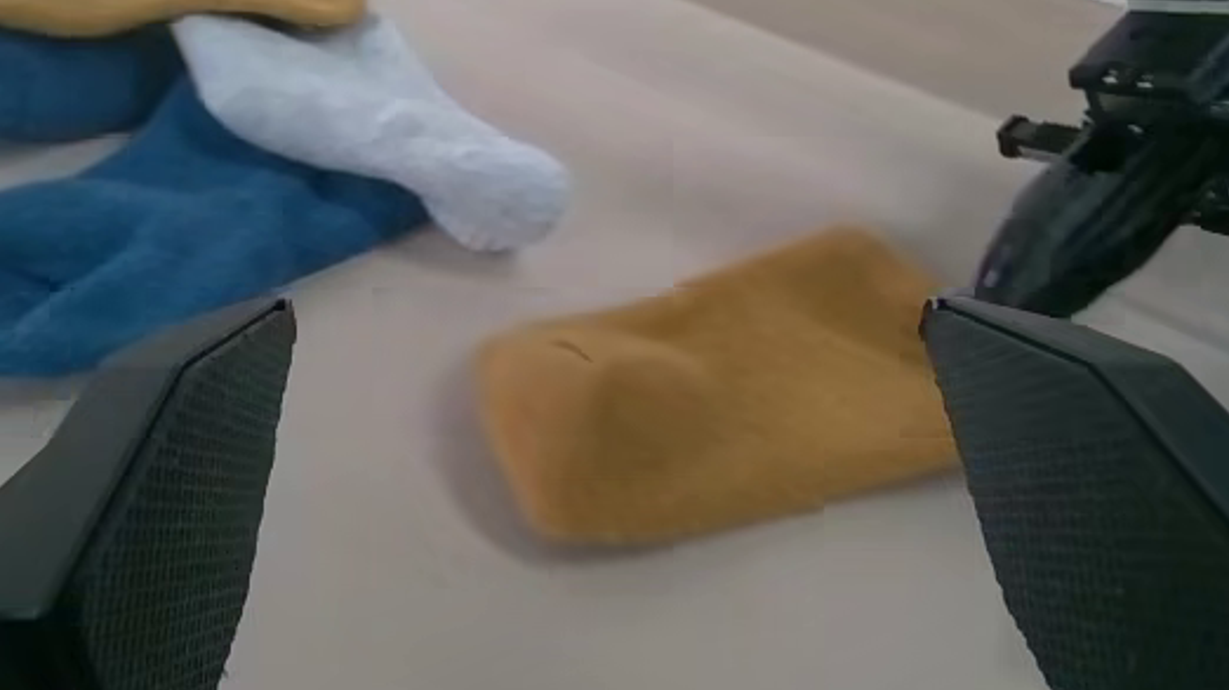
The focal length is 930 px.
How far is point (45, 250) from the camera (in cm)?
23.0
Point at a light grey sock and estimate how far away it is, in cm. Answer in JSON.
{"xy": [337, 102], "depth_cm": 27.4}
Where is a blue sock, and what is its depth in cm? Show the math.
Position in the image: (1, 85)
Opposite edges: (29, 142), (31, 34)
Span in pixels = sqrt((31 - 29)^2 + (142 - 34)^2) = 108 px
Actual span ≈ 3.2 cm
Distance from the camera = focal length * actual span / span in pixels = 930 * 3.2 / 108 = 27.6 cm
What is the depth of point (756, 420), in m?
0.229
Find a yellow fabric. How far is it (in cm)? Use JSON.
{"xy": [761, 392], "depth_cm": 23.7}
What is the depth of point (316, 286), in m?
0.253
